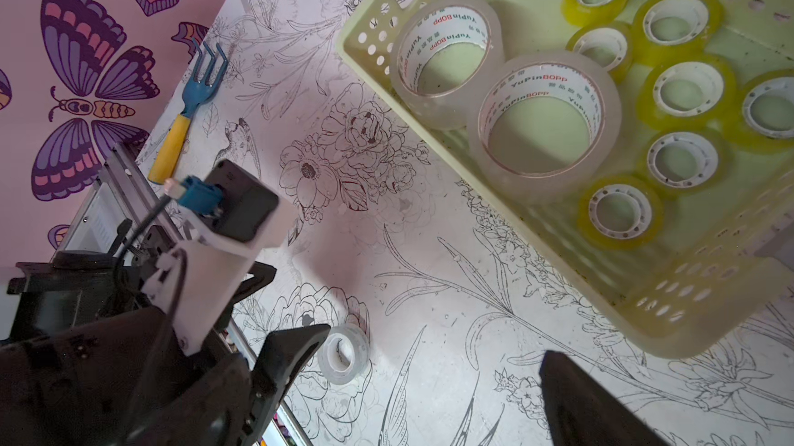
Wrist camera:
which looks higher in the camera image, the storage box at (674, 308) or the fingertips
The storage box at (674, 308)
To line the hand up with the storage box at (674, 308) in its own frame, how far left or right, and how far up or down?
Right by 142 millimetres, down by 29 millimetres
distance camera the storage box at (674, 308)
156 millimetres
